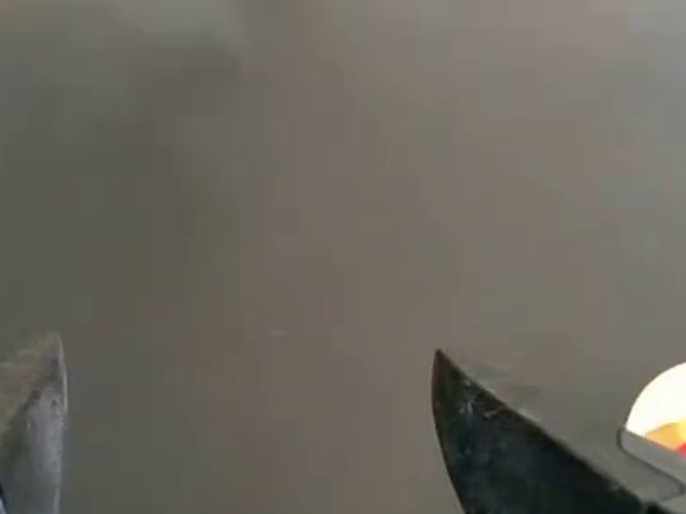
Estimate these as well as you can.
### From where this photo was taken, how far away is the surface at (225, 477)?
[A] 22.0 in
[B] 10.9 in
B

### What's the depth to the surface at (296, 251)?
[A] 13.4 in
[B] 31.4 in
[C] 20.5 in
A

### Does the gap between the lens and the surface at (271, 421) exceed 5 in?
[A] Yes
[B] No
A

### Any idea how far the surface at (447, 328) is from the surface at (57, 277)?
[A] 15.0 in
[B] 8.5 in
B

